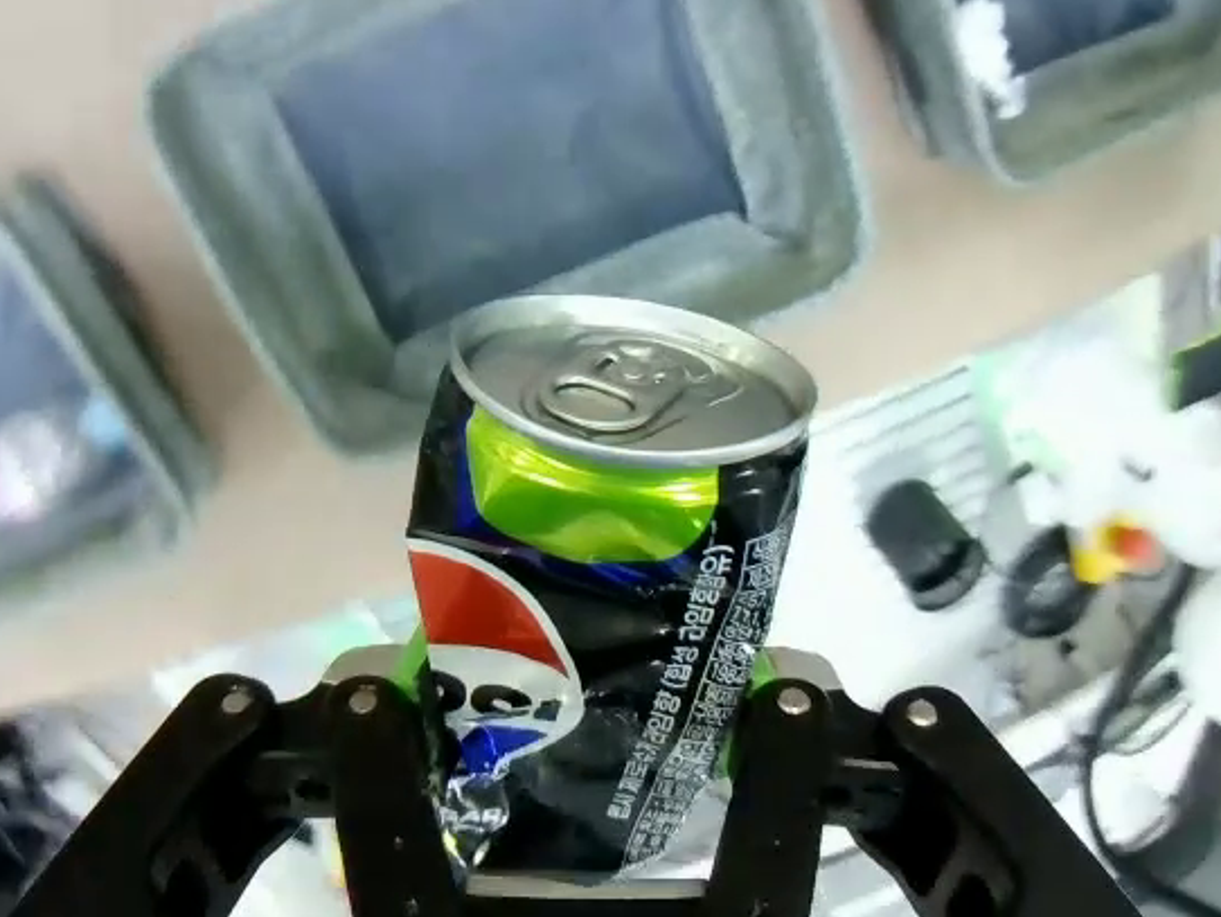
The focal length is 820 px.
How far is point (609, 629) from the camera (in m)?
0.10
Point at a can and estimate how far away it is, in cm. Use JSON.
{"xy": [616, 444], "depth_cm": 9.6}
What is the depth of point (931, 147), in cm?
41.1
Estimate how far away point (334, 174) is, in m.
0.39
